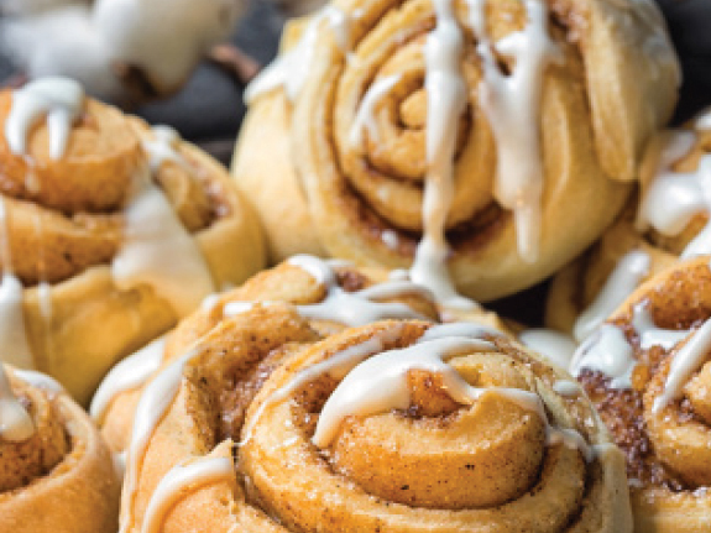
From the lens, the white cotton fluff seen at (62,48) is about 41 centimetres away.
The photo places the point at (487,47) at a depth of 32 centimetres.
The photo places the point at (189,17) at a depth of 41 centimetres.
